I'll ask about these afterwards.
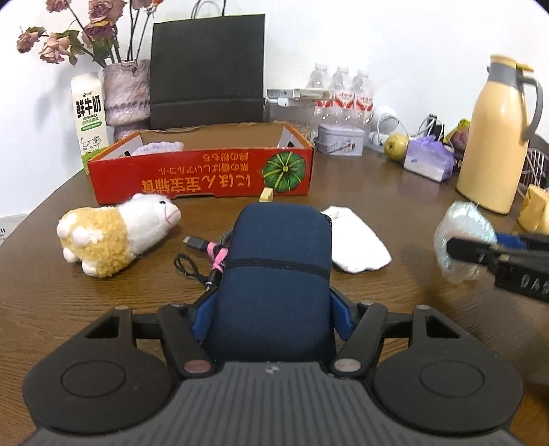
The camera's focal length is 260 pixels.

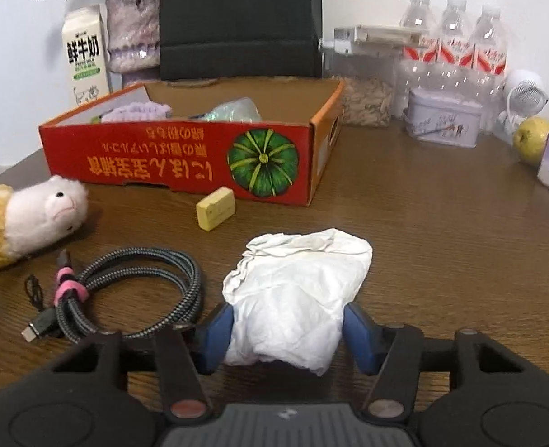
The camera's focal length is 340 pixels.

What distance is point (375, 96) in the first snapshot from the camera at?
63.6 centimetres from the camera.
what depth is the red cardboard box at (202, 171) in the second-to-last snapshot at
32.4 centimetres or so.
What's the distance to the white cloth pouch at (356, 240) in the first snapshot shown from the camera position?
It's about 25.1 centimetres away.
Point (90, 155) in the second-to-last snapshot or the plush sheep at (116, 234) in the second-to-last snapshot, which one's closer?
The plush sheep at (116, 234) in the second-to-last snapshot is closer to the camera.
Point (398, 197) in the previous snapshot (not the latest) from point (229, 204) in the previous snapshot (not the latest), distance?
The distance is about 26.5 centimetres.
